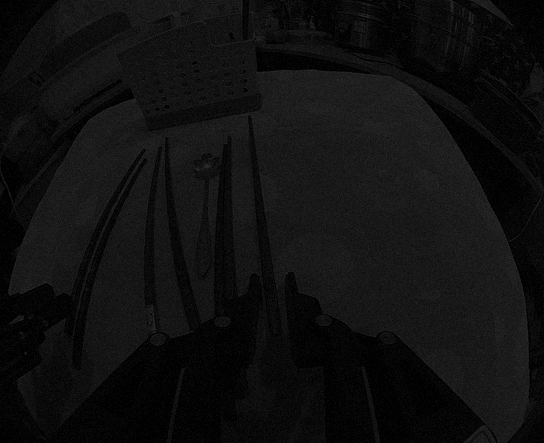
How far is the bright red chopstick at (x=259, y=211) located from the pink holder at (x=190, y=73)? About 209mm.
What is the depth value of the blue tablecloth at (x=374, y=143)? Looks like 194mm.
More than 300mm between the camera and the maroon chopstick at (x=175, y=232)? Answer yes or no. no
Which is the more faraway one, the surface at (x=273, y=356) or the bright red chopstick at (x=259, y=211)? The bright red chopstick at (x=259, y=211), by depth.
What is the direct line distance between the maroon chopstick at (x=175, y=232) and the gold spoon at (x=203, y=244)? Looks like 28mm.
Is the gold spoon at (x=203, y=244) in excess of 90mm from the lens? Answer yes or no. yes
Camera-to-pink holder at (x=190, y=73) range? That's 197mm.
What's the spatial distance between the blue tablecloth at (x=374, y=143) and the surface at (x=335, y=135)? The distance is about 44mm.
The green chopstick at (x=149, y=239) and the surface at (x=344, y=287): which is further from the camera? It would be the green chopstick at (x=149, y=239).
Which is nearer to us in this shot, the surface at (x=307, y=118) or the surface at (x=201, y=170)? The nearer one is the surface at (x=201, y=170).
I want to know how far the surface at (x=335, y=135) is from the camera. The surface at (x=335, y=135) sits about 205mm away.
